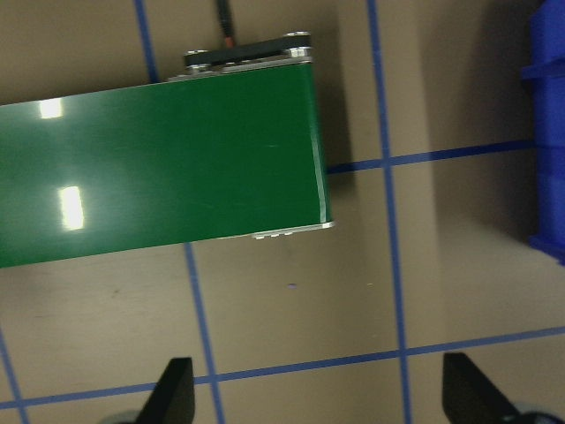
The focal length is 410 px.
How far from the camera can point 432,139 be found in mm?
449

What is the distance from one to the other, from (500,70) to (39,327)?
596 mm

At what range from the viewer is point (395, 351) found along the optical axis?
50.0cm

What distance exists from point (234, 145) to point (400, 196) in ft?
0.656

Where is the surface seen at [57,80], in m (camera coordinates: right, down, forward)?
(-0.238, -0.136, 0.425)

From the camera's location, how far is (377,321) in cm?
49.1

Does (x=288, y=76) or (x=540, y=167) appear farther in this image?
(x=540, y=167)

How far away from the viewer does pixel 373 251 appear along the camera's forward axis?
47.3cm

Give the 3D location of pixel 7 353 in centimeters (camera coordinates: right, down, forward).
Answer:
(-33.3, 17.0, 48.5)

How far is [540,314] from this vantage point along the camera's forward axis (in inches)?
19.52

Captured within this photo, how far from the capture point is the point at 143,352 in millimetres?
490

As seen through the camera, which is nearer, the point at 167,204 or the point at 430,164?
the point at 167,204

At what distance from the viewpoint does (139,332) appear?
1.590 ft

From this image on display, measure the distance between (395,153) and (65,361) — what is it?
459mm

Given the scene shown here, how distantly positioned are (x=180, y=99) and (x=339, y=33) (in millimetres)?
181

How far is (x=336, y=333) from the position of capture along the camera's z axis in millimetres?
492

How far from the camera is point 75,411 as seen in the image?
0.503 m

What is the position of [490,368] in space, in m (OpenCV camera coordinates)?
(0.255, 0.196, 0.508)

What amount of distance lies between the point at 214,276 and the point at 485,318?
330mm

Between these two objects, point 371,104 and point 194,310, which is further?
point 194,310

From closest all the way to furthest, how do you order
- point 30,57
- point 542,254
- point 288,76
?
point 288,76 < point 30,57 < point 542,254

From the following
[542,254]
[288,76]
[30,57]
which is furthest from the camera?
[542,254]

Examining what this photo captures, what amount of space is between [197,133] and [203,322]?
0.231 m
